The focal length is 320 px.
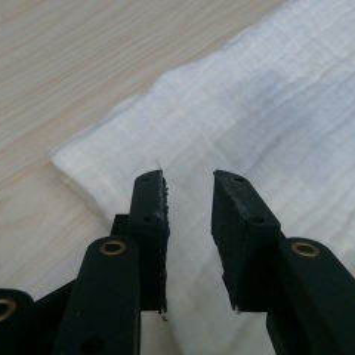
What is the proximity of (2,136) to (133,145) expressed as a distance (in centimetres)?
8.3

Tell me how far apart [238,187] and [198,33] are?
16.9 centimetres

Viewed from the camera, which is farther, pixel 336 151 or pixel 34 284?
pixel 336 151

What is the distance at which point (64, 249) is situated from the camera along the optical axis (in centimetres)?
15.5

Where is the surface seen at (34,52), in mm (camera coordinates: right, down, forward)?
(-103, -90, 225)

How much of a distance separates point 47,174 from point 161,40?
12.2cm

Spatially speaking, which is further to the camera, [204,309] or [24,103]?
[24,103]

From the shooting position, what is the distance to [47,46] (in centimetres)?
22.8

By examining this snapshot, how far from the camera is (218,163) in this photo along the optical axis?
17.3 centimetres

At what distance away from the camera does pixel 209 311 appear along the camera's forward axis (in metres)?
0.139

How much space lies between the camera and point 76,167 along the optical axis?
17.6 centimetres

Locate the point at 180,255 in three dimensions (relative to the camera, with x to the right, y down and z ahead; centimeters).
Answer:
(0.1, 3.6, 15.1)

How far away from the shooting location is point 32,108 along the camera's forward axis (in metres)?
0.200

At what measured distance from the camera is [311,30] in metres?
0.221

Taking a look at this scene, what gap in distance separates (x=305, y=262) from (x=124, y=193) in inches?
4.47

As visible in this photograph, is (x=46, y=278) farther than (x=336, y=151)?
No

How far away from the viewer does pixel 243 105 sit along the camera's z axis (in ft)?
0.629
